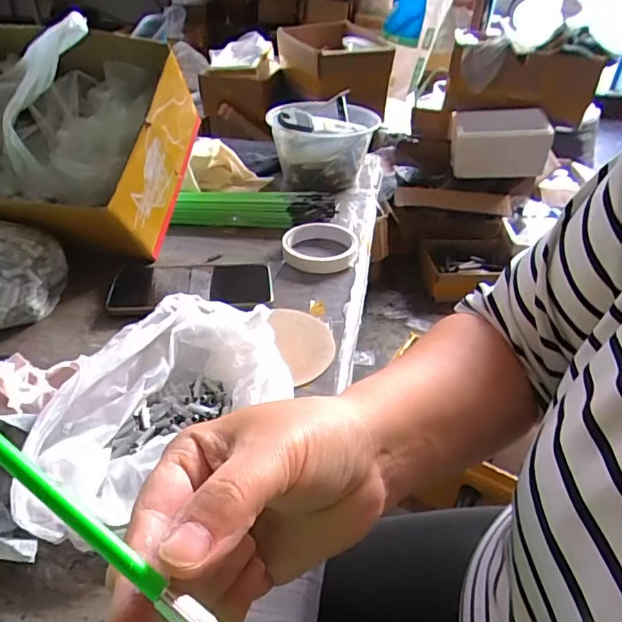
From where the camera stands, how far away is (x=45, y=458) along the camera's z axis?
311 millimetres

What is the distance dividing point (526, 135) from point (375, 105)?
55.1cm

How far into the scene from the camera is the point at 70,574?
286 mm

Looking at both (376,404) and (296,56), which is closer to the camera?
(376,404)

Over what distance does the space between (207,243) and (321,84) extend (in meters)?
1.15

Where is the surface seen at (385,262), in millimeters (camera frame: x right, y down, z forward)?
(257, -166, 1689)

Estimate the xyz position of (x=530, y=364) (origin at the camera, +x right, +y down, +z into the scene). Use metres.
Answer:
(0.141, 0.034, 0.313)

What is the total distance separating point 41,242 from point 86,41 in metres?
0.20

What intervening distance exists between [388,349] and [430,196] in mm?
530

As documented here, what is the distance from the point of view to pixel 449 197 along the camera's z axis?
5.390 ft

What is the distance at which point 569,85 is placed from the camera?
149.9cm

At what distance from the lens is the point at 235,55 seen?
1612 mm

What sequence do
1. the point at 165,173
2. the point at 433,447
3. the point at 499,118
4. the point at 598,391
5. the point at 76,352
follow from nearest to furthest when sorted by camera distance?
the point at 598,391
the point at 433,447
the point at 76,352
the point at 165,173
the point at 499,118

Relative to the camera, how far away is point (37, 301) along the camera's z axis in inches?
17.84

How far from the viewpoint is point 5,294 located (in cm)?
43.0

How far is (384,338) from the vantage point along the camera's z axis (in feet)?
5.23

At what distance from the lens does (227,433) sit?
0.19 metres

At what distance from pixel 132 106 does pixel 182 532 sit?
49.1 centimetres

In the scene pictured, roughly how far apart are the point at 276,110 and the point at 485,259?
48.88 inches

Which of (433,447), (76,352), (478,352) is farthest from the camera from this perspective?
(76,352)

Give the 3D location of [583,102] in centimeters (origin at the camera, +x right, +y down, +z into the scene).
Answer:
(86.1, -66.0, 154.4)

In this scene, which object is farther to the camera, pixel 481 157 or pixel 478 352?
pixel 481 157

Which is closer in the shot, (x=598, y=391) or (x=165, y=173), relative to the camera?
(x=598, y=391)
